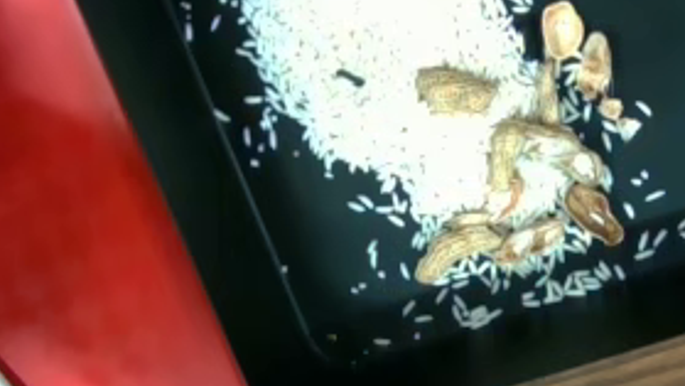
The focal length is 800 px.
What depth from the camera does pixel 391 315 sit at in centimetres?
29.0

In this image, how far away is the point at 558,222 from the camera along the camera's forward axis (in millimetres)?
265

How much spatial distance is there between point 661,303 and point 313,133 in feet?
0.43

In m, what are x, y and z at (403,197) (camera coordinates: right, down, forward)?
(0.022, 0.002, 0.278)

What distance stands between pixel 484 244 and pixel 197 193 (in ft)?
0.32

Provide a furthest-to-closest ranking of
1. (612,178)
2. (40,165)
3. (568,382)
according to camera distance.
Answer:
(40,165) > (568,382) > (612,178)

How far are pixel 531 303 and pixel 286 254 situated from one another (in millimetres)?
90

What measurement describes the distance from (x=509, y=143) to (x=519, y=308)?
0.06m

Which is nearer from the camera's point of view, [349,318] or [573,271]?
[573,271]

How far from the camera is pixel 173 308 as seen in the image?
311 mm

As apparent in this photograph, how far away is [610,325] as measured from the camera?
0.845 feet

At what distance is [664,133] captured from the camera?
0.830ft

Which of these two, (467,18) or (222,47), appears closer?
(467,18)

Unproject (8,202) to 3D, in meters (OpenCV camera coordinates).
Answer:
(-0.122, 0.004, 0.317)

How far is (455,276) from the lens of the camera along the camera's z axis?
0.921 feet

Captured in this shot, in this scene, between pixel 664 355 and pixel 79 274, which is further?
pixel 79 274

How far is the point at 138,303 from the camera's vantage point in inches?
12.34

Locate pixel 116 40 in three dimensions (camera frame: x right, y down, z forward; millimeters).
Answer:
(-69, -47, 264)

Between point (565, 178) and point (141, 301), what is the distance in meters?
0.17

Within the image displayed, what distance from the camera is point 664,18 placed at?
0.807 ft

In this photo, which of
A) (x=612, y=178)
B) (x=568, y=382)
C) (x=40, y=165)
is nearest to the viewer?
(x=612, y=178)

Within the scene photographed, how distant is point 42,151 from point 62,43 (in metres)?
0.04

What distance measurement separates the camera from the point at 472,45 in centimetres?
26.1
